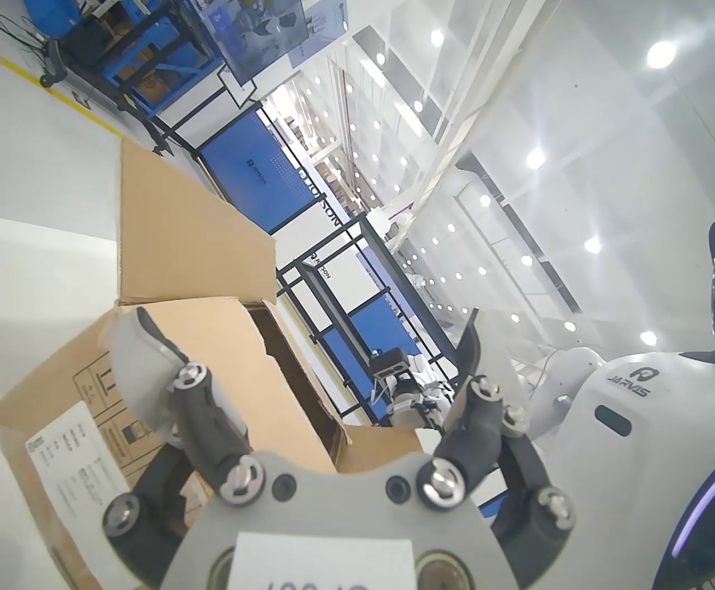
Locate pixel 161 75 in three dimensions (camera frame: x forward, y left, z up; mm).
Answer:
(2285, 1658, 2068)

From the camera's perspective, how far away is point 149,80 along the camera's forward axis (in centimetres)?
226.0

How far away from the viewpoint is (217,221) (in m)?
0.281

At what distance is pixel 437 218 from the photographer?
20.064ft

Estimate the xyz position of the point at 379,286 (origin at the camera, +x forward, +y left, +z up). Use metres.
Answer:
(3.278, -0.462, 0.163)

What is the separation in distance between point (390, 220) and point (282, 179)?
3480 millimetres

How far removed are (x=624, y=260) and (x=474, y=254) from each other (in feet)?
8.175

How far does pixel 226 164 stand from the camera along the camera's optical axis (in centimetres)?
334.7

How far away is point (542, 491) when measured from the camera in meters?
0.063

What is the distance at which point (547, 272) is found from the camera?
535.5 centimetres

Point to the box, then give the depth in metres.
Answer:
[184,234], 0.231 metres

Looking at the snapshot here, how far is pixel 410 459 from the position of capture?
61 millimetres

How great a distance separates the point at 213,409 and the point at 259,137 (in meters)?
3.955

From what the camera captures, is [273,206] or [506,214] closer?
[273,206]

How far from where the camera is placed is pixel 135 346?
0.270 ft

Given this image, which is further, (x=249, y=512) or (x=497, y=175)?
(x=497, y=175)

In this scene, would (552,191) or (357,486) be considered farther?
(552,191)

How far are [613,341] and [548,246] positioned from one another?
7.049 feet
